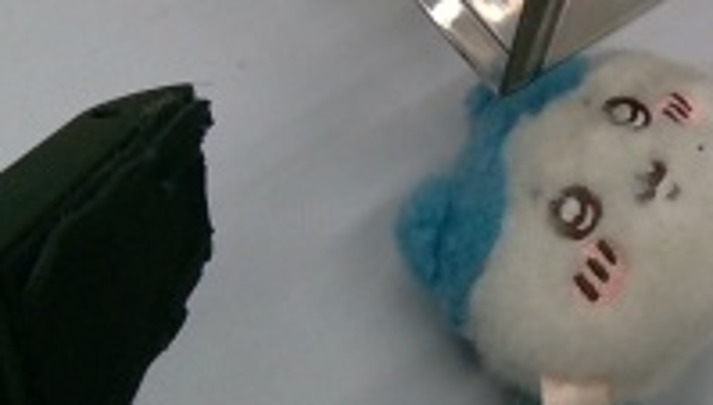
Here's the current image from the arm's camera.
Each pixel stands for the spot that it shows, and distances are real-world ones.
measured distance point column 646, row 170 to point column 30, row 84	129 millimeters
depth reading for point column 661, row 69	130 millimeters
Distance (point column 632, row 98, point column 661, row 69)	10 millimeters
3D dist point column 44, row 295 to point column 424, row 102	107 millimeters
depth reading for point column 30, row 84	176 millimeters
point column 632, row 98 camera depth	126 millimeters
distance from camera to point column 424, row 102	165 millimeters
